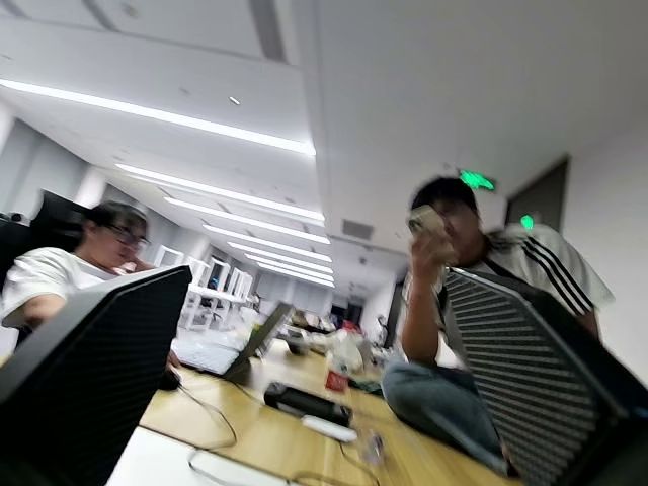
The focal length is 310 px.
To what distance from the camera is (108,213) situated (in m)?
0.993

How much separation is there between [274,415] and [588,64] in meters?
2.245

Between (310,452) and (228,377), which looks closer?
(310,452)

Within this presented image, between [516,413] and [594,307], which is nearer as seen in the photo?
[516,413]

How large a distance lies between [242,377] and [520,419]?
0.851 m

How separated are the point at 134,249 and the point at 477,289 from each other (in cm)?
118.1

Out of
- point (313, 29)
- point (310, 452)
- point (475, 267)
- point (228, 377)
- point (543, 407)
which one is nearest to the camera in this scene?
point (543, 407)

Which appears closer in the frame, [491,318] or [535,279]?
[491,318]

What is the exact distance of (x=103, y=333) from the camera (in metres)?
0.061

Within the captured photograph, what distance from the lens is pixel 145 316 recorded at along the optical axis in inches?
2.86

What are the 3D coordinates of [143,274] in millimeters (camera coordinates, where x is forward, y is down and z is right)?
(78, 4, -46)

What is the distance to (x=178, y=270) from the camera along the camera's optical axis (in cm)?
8.9

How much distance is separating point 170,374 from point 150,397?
0.605 m

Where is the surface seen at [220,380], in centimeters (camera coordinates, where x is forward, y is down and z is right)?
(72.7, 28.6, -24.7)

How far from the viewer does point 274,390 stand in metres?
0.681

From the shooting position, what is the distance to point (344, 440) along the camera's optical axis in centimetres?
57.7

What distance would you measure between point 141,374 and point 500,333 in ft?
0.272

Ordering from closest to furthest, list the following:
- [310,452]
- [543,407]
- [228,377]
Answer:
[543,407] → [310,452] → [228,377]

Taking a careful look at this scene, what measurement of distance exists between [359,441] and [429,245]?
19.09 inches

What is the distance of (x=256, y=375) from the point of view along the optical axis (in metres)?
0.875

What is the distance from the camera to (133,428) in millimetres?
71

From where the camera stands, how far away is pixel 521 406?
62 mm

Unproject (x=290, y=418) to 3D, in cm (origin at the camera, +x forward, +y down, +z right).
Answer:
(61.3, 31.8, -6.9)
